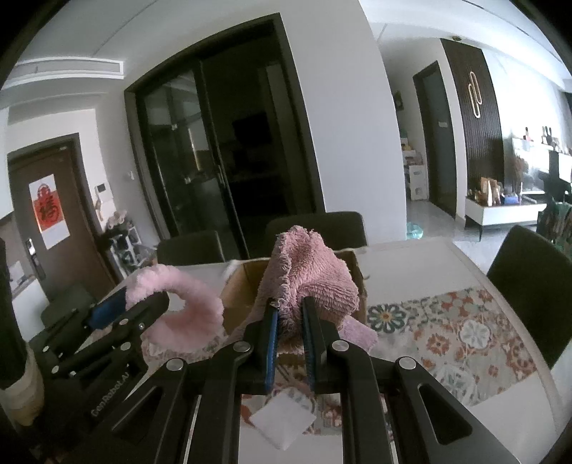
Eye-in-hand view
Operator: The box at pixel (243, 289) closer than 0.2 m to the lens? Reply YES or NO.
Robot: NO.
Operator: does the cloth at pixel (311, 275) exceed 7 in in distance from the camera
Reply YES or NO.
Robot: NO.
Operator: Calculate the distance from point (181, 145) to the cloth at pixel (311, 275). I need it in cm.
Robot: 194.9 cm.
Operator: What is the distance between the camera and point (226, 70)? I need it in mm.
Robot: 1285 mm.
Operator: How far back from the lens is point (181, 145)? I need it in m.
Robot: 1.587 m.
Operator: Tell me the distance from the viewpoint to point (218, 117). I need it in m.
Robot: 1.466 m.
